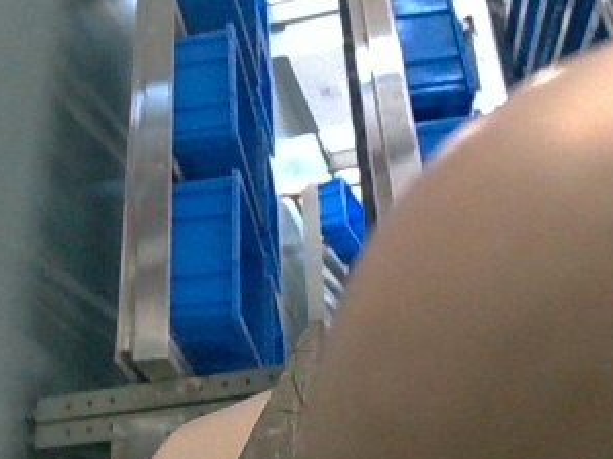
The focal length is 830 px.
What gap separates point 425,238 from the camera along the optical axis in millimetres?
69

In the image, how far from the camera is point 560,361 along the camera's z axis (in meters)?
0.06

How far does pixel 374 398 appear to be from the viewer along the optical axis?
0.07 m

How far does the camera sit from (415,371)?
65 mm

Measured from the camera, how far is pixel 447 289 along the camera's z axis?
6.6 centimetres

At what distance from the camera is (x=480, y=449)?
0.06 meters

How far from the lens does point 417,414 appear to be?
0.06 m

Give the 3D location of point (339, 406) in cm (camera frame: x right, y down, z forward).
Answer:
(0.3, 1.5, 7.1)

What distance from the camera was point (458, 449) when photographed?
2.43 inches

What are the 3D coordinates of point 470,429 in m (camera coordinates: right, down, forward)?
(0.012, 0.014, 0.061)

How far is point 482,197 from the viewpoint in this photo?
0.07 meters

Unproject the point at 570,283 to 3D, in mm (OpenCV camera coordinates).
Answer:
(19, 4, 60)
